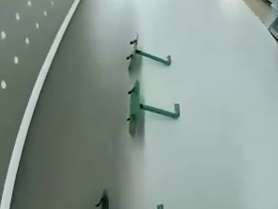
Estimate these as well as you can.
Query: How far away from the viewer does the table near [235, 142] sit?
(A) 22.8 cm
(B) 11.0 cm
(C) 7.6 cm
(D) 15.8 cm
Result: D
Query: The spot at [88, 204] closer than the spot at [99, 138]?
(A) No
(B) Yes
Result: B
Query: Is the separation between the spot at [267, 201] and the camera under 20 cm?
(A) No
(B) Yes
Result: B
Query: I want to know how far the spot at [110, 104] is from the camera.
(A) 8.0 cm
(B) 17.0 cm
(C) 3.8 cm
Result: B
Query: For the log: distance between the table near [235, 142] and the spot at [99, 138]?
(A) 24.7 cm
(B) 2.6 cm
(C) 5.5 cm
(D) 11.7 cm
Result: D
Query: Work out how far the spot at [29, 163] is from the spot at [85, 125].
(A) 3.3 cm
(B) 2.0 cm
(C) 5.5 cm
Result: C
